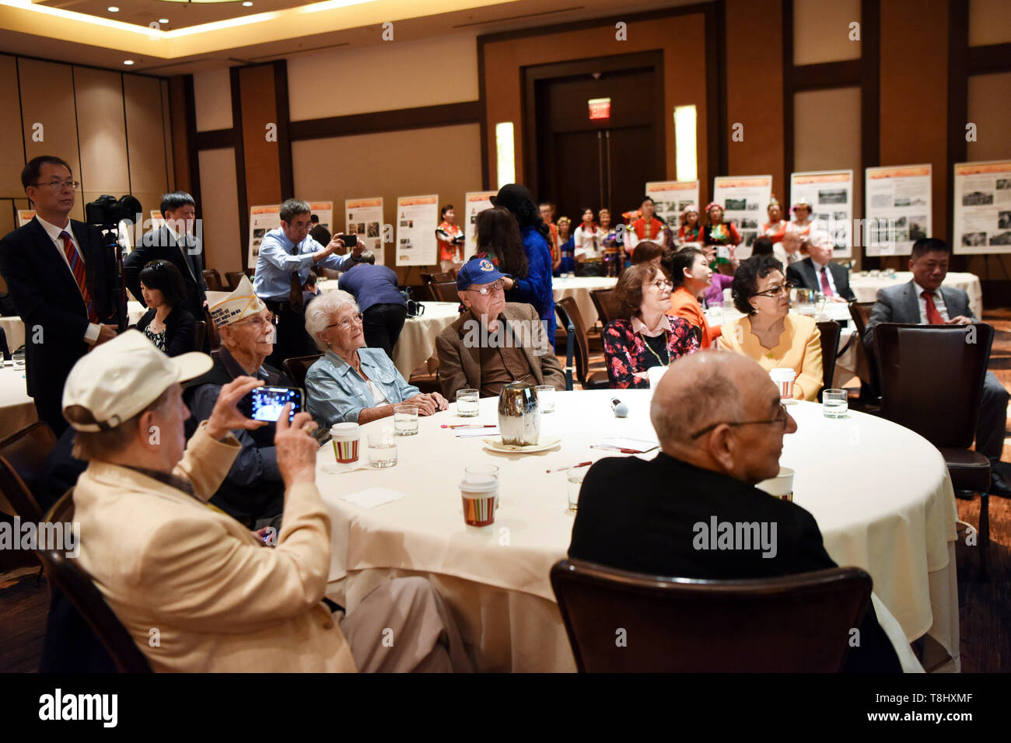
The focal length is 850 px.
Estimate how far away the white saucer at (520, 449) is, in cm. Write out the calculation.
Edge pixels: (483, 446), (560, 446)
Actual span ≈ 22.9 cm
Span in the image = 560 − 483 = 77 px
Depth = focal length × actual span / span in the image = 850 × 22.9 / 77 = 252.8 cm
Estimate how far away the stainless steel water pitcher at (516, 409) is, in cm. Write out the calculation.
Edge pixels: (519, 381), (519, 446)
Actual span ≈ 18.9 cm
Span in the image = 446 − 381 = 65 px
Depth = focal length × actual span / span in the image = 850 × 18.9 / 65 = 247.2 cm
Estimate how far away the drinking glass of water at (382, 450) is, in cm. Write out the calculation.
Edge pixels: (382, 428), (382, 468)
Actual span ≈ 11.2 cm
Span in the image = 468 − 428 = 40 px
Depth = focal length × actual span / span in the image = 850 × 11.2 / 40 = 238.0 cm
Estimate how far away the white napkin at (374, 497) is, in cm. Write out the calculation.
Edge pixels: (344, 498), (403, 494)
Actual span ≈ 14.7 cm
Span in the image = √((403 − 344)² + (498 − 494)²) = 59 px
Depth = focal length × actual span / span in the image = 850 × 14.7 / 59 = 211.8 cm
